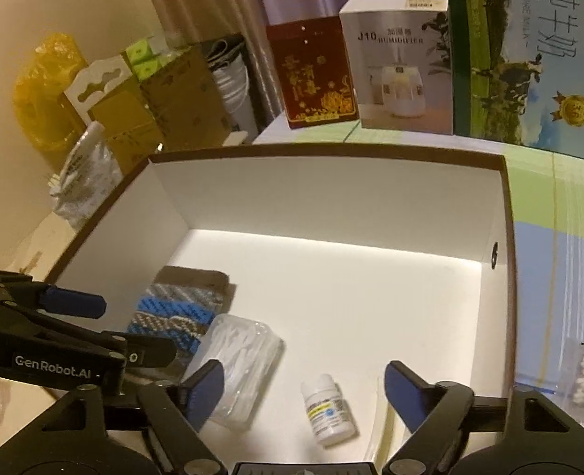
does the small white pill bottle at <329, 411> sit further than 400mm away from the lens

no

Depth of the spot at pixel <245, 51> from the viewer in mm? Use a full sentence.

By my estimate, the spot at pixel <245, 51> is 1350mm from the camera.

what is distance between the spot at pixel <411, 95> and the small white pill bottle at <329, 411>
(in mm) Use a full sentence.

As the crow flies, the spot at pixel <411, 95> to the small white pill bottle at <329, 411> is 388mm.

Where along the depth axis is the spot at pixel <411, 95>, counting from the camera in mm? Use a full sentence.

The scene depth at the spot at pixel <411, 95> is 415mm.

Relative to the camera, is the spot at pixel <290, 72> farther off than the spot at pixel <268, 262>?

yes

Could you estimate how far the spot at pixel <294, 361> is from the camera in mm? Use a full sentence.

The spot at pixel <294, 361> sits 269mm from the camera.

